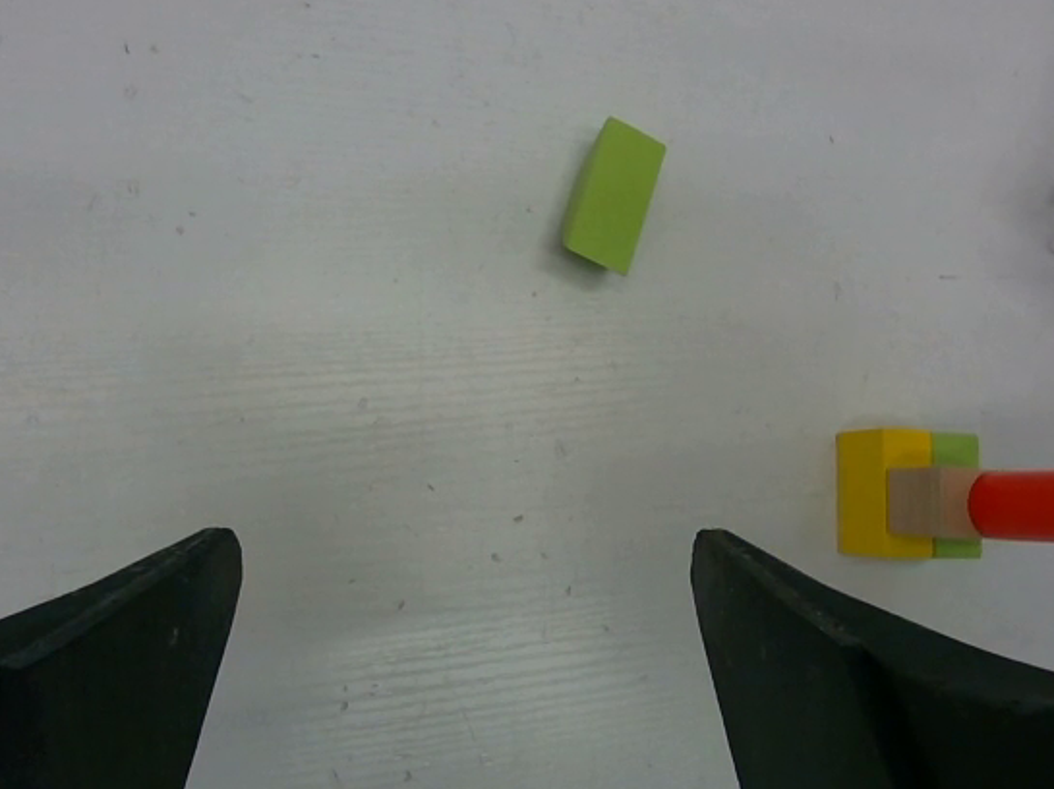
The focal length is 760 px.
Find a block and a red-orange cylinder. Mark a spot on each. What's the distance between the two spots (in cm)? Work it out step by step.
Block: pixel (614, 190), depth ≈ 26.4 cm
Red-orange cylinder: pixel (1014, 505), depth ≈ 25.0 cm
Difference across the image ≈ 17.2 cm
Depth difference = 26.4 − 25.0 = 1.4 cm
Total distance = √(difference across the image² + depth difference²) = √(17.2² + 1.4²) = 17.3 cm
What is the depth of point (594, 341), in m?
0.275
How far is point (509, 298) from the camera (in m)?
0.266
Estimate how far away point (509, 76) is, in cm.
27.1
